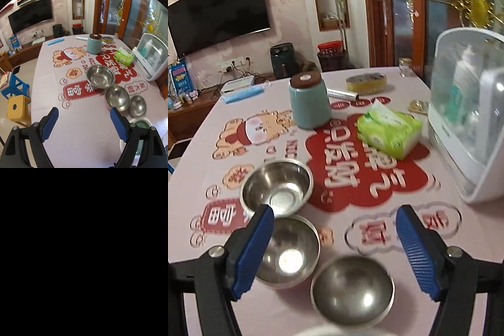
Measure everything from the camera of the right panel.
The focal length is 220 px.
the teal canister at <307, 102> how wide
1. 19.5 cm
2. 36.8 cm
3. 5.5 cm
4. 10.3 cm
4
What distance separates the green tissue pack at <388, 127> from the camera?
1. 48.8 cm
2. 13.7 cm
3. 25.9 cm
1
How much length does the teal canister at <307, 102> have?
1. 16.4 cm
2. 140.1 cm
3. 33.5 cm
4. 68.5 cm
1
